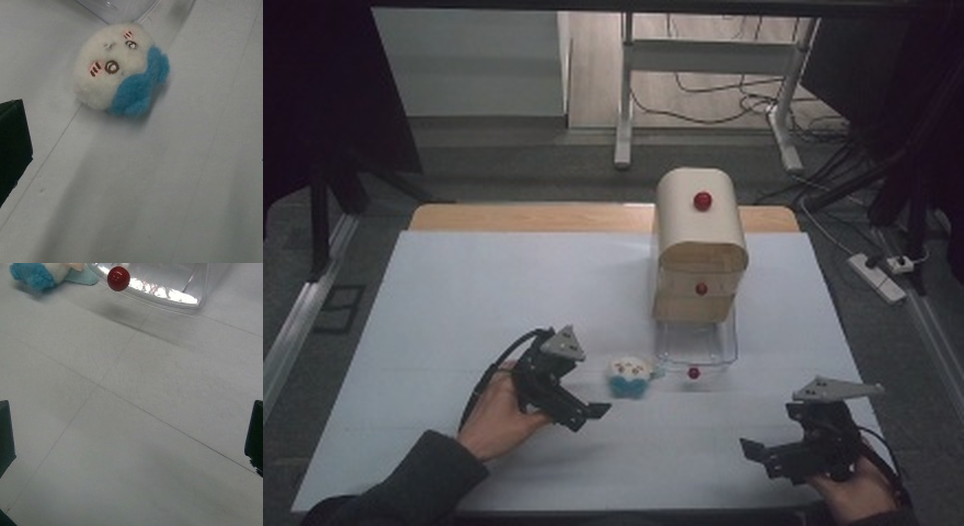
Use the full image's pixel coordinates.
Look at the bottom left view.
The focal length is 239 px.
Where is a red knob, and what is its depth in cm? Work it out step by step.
Pixel: (118, 278)
Opposite edges: (106, 278), (130, 278)
Span in the image = 130 − 106 = 24 px
Actual span ≈ 1.7 cm
Distance from the camera = focal length × actual span ÷ span in the image = 239 × 1.7 ÷ 24 = 16.9 cm
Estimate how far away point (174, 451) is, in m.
0.154
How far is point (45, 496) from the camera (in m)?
0.159
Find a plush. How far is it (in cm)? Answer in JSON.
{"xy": [40, 274], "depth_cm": 21.2}
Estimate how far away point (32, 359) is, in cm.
20.6
